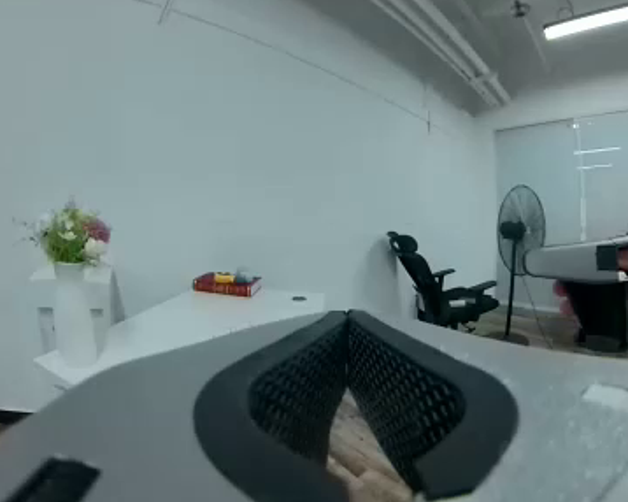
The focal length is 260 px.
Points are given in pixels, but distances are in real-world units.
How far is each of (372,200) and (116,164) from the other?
1.696 meters

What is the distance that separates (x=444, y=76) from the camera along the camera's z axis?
2522mm

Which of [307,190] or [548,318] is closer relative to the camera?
[307,190]

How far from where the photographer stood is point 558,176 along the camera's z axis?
7.591 feet

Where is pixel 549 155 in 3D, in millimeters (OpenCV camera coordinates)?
(2886, -1000, 2348)

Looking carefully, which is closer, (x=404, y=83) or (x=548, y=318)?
(x=404, y=83)

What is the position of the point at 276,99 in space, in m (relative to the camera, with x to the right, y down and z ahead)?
(-0.256, -0.916, 1.446)

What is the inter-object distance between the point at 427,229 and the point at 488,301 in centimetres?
93.9

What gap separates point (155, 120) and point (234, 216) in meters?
0.647

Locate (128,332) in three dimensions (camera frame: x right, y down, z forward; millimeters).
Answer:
(-552, 269, 750)

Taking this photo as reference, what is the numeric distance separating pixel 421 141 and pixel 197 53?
83.86 inches

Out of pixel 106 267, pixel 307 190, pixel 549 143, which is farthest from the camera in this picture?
pixel 549 143

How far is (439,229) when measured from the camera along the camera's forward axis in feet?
8.728

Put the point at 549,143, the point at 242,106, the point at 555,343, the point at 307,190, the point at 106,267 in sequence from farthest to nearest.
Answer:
the point at 549,143 > the point at 555,343 > the point at 307,190 > the point at 242,106 > the point at 106,267

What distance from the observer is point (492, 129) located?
113.66 inches

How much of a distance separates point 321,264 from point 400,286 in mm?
934

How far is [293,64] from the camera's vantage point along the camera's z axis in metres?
1.458

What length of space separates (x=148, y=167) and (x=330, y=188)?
1.121 metres

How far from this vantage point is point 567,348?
1.819 metres

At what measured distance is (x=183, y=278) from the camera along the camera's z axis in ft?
4.427

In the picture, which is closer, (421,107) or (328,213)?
(328,213)

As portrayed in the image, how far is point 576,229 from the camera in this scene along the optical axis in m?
2.241

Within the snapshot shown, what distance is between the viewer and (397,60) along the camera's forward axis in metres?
2.032
